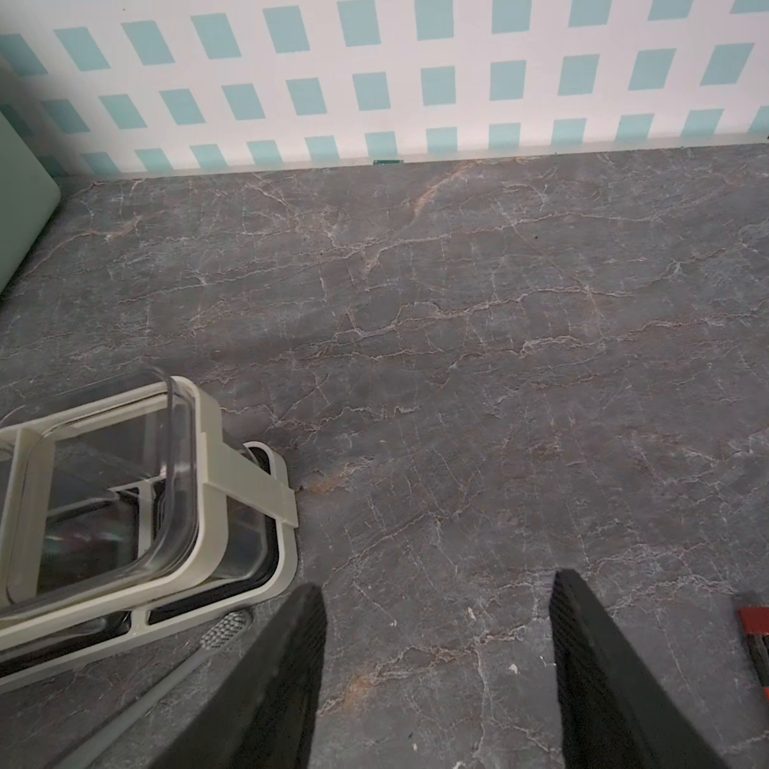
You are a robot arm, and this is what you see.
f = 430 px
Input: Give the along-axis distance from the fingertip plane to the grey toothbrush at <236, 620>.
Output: 9 centimeters
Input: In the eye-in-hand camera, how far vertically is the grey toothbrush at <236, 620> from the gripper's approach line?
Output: 13 centimeters down
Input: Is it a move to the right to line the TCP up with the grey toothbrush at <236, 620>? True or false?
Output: false
